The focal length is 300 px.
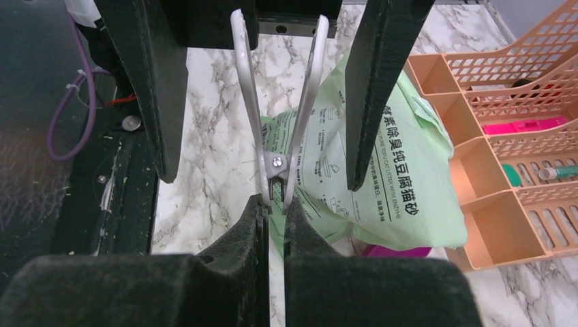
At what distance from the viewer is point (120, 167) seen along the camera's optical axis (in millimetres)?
449

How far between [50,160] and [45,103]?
119 millimetres

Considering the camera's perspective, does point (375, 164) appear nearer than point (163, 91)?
No

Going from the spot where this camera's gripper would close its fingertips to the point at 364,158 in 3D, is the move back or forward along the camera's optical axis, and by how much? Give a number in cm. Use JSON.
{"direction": "back", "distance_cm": 1.9}

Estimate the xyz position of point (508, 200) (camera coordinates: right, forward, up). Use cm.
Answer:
(27.9, 37.6, -4.5)

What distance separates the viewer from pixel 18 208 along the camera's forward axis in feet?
1.345

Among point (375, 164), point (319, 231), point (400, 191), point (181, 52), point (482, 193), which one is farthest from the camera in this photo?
point (482, 193)

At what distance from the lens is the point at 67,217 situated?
1.335 ft

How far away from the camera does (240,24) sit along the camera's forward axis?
105 mm

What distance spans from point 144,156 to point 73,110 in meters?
0.159

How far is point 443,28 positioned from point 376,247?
544mm

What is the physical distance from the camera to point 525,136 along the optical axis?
0.425 meters

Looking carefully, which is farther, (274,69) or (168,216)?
(274,69)

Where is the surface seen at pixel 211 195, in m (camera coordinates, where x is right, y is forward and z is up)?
(-0.117, 0.438, -0.044)

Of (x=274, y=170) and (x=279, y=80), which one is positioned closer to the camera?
(x=274, y=170)

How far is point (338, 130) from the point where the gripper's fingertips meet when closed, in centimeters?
20.2

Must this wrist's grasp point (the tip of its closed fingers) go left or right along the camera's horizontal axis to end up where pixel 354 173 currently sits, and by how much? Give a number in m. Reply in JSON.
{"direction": "right", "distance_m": 0.034}

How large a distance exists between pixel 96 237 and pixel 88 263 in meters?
0.443

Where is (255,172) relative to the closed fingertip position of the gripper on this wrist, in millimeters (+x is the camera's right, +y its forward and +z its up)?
(-50, 311, 9)

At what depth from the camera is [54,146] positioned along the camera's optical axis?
458 millimetres

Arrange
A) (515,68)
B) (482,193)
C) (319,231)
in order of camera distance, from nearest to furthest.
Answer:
(319,231) → (482,193) → (515,68)

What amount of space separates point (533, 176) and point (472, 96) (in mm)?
175

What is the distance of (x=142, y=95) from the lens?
11.6cm

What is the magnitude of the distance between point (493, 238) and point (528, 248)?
0.175 ft

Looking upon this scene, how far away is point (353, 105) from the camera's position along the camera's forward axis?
139mm

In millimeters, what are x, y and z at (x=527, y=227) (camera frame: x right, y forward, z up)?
(286, 353, -75)

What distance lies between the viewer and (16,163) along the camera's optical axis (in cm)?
44.1
